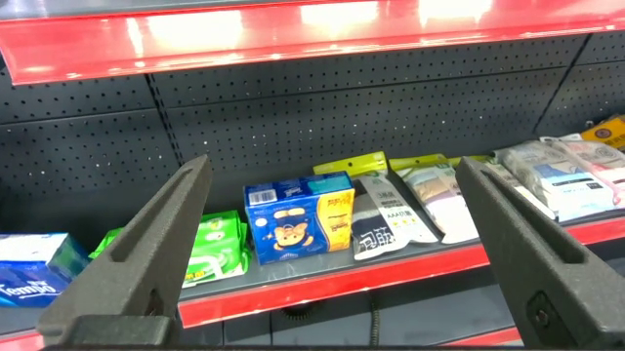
Prompt: For a two-finger grasp, how wide is the blue box in inches?
Response: About 6 inches

Prompt: Measure the blue box to the green wipes pack, straight line. (Unit: inches)
Response: About 6 inches

Prompt: Please report the distance between the lens and the blue box. (Unit: inches)
Response: About 19 inches

